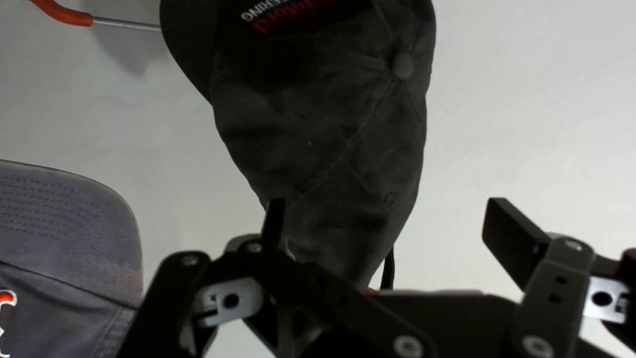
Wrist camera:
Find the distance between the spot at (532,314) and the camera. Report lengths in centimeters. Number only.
7.8
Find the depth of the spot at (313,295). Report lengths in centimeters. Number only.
8.7
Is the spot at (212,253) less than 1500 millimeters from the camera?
yep
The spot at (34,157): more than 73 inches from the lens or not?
nope
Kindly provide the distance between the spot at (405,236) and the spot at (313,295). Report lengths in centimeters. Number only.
55.4
